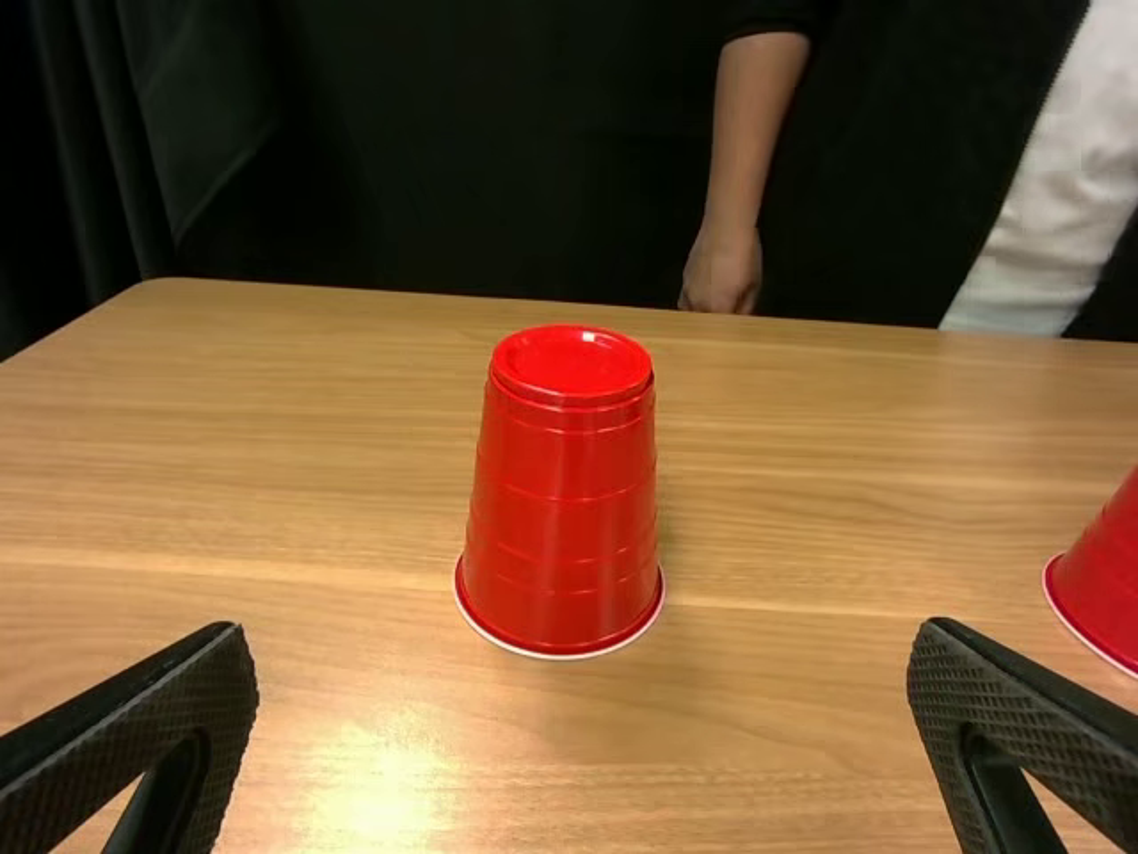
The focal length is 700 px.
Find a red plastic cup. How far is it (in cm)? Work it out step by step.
Location: (559, 579)
Opposite edges: (559, 326), (559, 657)
Span in pixels = 657 − 326 = 331 px
Real span ≈ 13.5 cm
Depth = focal length × real span / span in pixels = 700 × 13.5 / 331 = 28.5 cm
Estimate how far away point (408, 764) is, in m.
0.239
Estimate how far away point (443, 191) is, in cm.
66.5
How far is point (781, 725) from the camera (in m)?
0.261
